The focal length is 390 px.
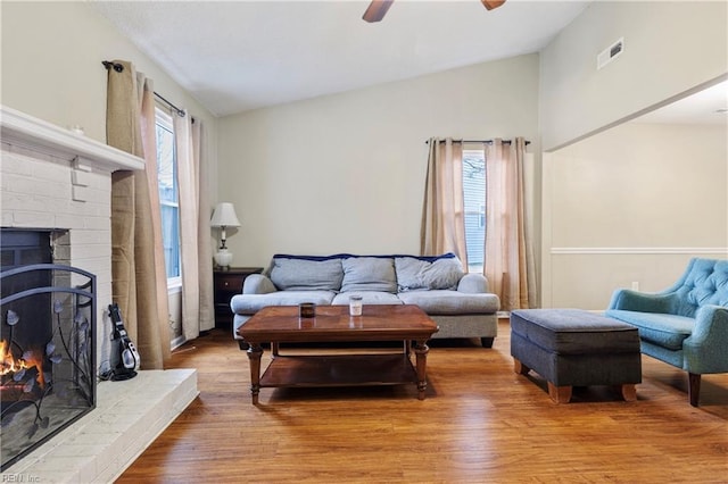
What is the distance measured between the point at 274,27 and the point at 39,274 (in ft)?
7.42

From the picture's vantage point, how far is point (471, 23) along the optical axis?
11.8 ft

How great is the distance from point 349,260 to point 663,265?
377 cm

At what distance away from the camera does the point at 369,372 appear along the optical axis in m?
2.55

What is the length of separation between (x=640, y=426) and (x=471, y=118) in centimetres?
358

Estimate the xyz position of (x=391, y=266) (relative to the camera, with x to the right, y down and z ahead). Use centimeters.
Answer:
(30, 27, 430)

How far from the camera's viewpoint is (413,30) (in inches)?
138

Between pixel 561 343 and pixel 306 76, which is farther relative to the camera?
pixel 306 76

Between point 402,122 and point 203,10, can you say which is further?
point 402,122

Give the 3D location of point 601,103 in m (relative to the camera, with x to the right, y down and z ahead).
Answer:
(2.14, -1.24, 3.54)

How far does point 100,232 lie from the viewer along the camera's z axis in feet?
7.47

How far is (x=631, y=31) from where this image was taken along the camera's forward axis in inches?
124

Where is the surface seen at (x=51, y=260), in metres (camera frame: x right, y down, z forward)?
(-1.57, 0.09, 1.97)

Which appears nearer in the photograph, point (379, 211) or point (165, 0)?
point (165, 0)

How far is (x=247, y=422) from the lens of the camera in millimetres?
2104

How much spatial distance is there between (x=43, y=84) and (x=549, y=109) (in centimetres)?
453

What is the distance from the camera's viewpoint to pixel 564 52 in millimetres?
4137

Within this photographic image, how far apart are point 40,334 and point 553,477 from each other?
2345 mm

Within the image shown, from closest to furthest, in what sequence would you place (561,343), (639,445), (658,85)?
(639,445) < (561,343) < (658,85)

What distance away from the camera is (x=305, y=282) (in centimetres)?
407

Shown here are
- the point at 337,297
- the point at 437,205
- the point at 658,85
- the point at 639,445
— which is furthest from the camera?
the point at 437,205

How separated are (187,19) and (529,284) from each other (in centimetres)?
416

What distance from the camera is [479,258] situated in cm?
471
